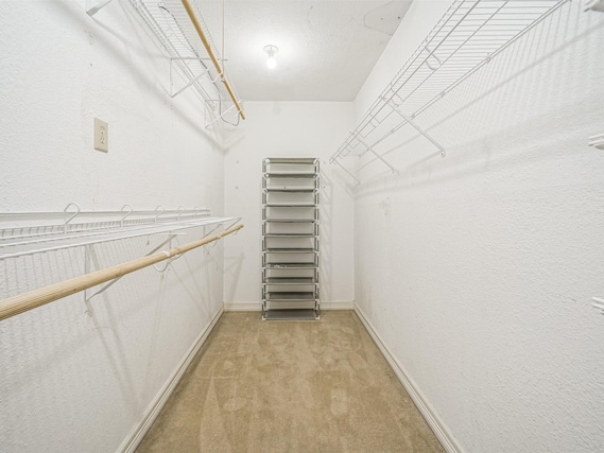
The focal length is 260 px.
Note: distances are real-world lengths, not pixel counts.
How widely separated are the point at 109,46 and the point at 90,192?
59cm

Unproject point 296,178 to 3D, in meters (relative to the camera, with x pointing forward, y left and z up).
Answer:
(2.89, 0.07, 0.54)

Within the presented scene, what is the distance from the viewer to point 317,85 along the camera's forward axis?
8.27 ft

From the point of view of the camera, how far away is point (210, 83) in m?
2.27

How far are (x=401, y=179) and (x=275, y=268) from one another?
172cm

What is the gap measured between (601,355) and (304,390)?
1.36 meters

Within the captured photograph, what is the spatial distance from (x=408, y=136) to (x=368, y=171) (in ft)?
2.71

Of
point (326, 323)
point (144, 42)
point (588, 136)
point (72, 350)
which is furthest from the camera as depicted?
point (326, 323)

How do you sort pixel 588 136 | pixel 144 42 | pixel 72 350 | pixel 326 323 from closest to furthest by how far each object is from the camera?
pixel 588 136, pixel 72 350, pixel 144 42, pixel 326 323

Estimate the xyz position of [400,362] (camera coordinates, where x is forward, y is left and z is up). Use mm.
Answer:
(1693, -634, -880)

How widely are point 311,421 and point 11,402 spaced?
1.22 m

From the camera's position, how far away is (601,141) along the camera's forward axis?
0.41 m

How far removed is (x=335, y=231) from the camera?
116 inches

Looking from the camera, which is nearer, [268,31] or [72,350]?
[72,350]

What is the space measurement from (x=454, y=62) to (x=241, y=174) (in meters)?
2.19

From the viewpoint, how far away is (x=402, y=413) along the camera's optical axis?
4.64ft

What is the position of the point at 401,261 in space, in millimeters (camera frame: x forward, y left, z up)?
(1701, -644, -228)

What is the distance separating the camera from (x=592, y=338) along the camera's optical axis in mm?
647

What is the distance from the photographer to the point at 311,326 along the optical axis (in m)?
2.49

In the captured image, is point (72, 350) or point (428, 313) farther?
point (428, 313)

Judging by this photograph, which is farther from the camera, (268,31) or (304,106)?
(304,106)

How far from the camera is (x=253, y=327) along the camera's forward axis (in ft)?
8.02

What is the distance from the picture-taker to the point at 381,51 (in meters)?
2.00
